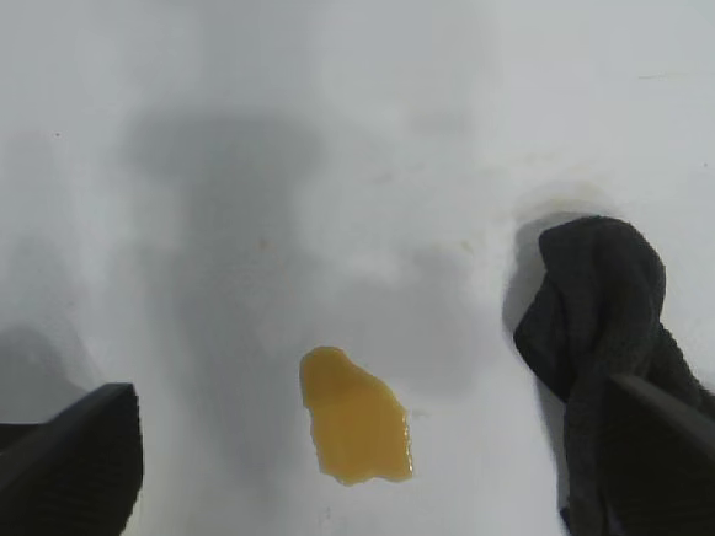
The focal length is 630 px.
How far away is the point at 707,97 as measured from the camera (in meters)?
0.224

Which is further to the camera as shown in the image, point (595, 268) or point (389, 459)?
point (389, 459)

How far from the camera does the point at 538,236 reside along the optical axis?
0.236 m

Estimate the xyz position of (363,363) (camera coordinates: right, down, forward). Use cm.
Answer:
(0.2, 3.8, 25.2)

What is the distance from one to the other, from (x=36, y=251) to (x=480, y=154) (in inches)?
8.32

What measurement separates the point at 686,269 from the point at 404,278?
100 mm

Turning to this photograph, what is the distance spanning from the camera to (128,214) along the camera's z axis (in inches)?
11.40

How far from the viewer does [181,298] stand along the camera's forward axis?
10.94 inches

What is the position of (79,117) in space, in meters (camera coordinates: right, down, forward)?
(-0.132, -0.072, 0.301)

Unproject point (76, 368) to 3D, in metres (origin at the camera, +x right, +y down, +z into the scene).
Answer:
(-0.128, 0.046, 0.290)

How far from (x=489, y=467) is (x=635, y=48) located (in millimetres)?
163

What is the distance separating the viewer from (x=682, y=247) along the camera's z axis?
0.728 ft

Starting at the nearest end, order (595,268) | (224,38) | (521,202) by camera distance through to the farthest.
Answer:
(595,268) → (521,202) → (224,38)

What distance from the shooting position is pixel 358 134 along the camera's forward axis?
0.852 feet

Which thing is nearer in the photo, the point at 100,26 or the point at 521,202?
the point at 521,202

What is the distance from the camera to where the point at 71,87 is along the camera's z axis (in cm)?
30.4

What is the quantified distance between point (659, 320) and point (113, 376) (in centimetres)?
22.3

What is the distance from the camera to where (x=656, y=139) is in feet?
0.746

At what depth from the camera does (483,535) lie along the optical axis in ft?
0.765

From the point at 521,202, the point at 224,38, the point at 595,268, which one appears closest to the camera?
the point at 595,268

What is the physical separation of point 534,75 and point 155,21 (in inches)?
6.84

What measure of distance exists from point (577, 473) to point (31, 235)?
26.0cm

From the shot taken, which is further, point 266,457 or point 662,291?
point 266,457
